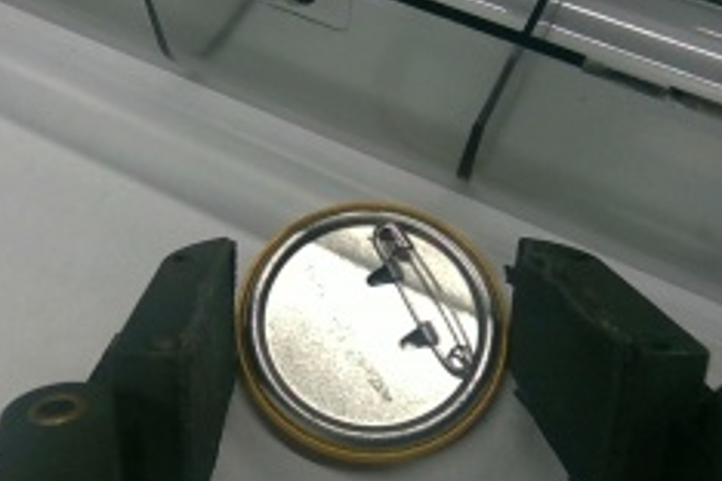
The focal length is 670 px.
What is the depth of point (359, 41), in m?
0.094
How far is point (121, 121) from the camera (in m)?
0.132
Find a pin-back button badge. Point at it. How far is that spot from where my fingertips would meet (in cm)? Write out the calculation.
Where the fingertips would meet: pixel (366, 303), depth ≈ 11.2 cm
Pin-back button badge: pixel (371, 334), depth ≈ 9.6 cm
Forward = object depth - fingertip depth = 9.6 - 11.2 = -1.6 cm
Right of the fingertips ≈ 0.0 cm
Down from the fingertips ≈ 0.3 cm
Total distance = √(forward² + right² + down²) = √((-1.6)² + 0.0² + 0.3²) = 1.6 cm
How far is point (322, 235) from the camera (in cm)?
10.2
